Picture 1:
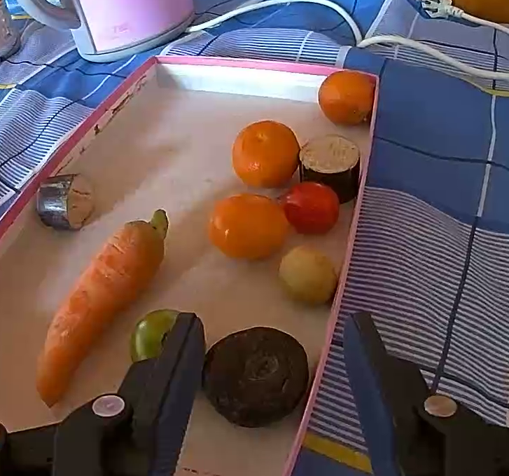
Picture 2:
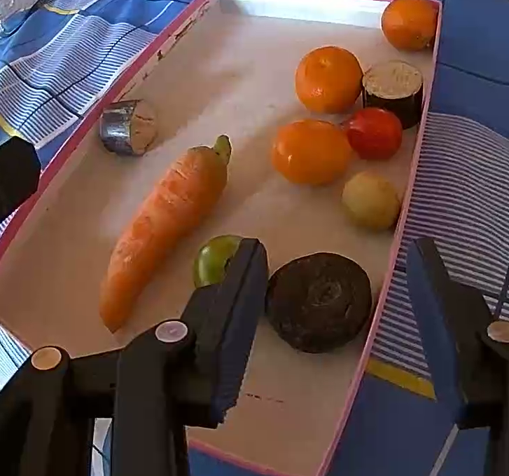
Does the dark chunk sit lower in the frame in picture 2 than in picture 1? No.
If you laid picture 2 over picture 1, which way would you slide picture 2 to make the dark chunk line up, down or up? Down.
